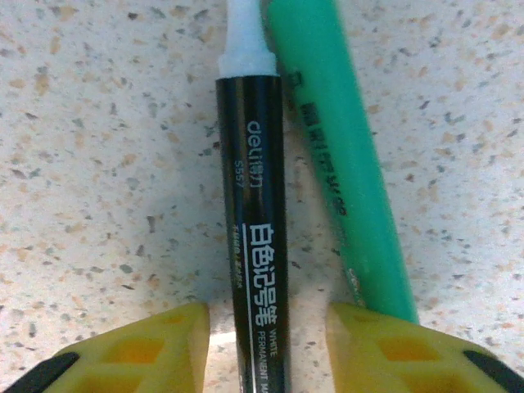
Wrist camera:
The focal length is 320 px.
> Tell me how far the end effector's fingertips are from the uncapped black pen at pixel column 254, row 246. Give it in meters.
0.031 meters away.
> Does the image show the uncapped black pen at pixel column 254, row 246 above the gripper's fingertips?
Yes.
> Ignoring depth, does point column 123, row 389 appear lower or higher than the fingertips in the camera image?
Point column 123, row 389 is lower in the camera image.
